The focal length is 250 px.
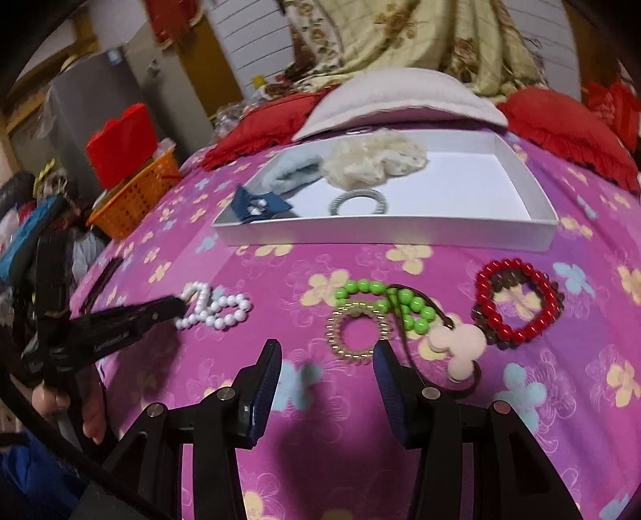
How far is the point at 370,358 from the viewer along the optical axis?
0.139 metres

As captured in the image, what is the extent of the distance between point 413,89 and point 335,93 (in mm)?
177

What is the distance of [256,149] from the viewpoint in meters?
0.516

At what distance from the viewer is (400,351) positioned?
0.138m

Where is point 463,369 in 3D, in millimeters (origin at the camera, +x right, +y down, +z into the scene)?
(76, 46, 113)

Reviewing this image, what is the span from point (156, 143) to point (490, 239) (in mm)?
766

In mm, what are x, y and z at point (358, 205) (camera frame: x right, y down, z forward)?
(36, -80, 240)

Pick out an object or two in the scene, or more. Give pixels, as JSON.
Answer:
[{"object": "pink clover hair tie", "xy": [459, 346]}, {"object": "gold spiral ring", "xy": [355, 334]}, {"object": "red bead bracelet", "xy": [517, 300]}, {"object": "green bead bracelet", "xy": [395, 302]}]

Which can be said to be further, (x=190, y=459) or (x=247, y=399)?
(x=190, y=459)

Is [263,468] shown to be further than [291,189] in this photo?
No

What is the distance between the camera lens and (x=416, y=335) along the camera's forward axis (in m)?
0.141

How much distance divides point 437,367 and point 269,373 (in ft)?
0.301

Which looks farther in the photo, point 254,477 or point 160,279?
point 160,279

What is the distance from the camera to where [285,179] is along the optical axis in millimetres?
281

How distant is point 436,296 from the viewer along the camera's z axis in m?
0.153

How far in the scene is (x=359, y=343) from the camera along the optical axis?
149mm

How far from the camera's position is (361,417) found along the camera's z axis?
11.9 centimetres

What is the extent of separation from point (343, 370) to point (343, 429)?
0.036m
